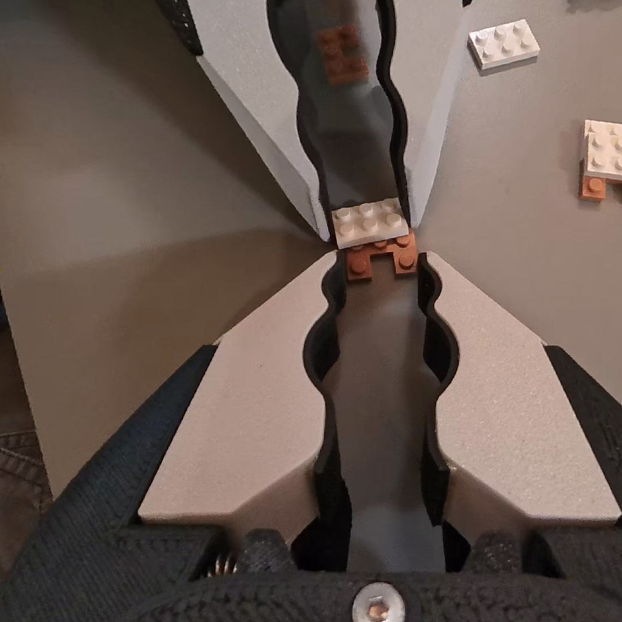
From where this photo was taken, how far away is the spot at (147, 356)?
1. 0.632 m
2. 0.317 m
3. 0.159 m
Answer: 3
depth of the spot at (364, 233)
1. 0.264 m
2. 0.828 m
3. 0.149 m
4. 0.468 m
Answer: 3
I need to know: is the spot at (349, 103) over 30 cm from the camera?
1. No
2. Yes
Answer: 1
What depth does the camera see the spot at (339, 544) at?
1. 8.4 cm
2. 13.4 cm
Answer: 2
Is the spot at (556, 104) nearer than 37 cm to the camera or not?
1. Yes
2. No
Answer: 1
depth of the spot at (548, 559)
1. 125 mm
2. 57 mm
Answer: 2
